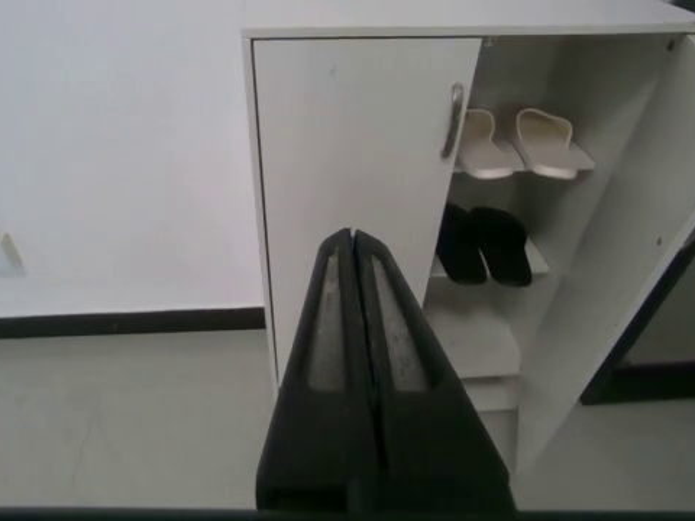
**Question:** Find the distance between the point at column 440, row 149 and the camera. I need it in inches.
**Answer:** Estimated at 26.6 inches.

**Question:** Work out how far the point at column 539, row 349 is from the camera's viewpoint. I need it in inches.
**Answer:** About 40.8 inches from the camera.

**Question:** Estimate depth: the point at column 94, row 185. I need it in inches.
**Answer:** The point at column 94, row 185 sits about 38.1 inches away.

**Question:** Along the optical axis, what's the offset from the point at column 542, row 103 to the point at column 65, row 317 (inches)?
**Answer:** Roughly 7.7 inches farther from the camera.

